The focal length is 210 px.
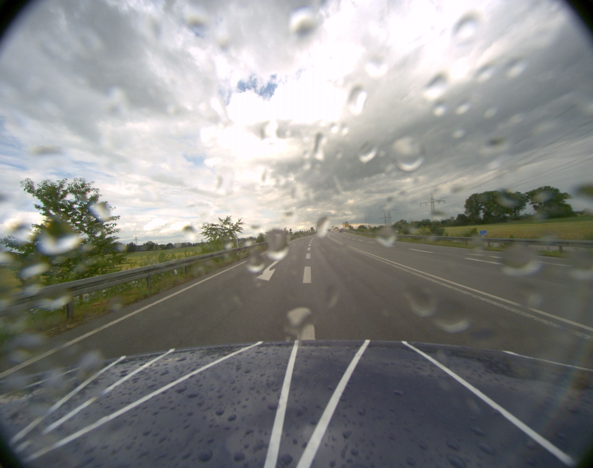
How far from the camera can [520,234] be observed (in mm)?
35484

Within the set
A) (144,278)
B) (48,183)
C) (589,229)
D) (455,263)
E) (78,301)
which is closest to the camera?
(78,301)

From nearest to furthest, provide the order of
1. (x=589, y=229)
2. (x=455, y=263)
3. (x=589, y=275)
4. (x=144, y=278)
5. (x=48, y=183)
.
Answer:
(x=144, y=278)
(x=589, y=275)
(x=455, y=263)
(x=48, y=183)
(x=589, y=229)

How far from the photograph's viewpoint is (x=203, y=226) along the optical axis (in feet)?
91.8

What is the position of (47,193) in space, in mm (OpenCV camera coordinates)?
(-11792, -2025, 9832)

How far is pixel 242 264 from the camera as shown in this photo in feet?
37.3

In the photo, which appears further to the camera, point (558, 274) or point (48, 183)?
point (48, 183)

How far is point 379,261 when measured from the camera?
35.9ft

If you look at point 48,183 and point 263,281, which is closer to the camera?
point 263,281

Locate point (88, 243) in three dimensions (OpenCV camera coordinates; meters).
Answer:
(-12.25, 0.44, 12.21)

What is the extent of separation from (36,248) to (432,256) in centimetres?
1944

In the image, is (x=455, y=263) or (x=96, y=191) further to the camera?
(x=96, y=191)

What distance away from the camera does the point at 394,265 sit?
31.3 feet

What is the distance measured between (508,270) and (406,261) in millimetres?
3622

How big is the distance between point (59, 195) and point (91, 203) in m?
1.29

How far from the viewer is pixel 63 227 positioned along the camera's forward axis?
9.99 meters

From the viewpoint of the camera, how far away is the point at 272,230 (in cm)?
6343

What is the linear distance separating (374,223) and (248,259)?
3934 cm

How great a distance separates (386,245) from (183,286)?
19348mm

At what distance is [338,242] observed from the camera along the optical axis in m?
28.7

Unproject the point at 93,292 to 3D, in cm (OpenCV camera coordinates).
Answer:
(-440, 120, 448)

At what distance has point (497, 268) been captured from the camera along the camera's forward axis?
8.17 m

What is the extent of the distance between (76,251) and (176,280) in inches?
292
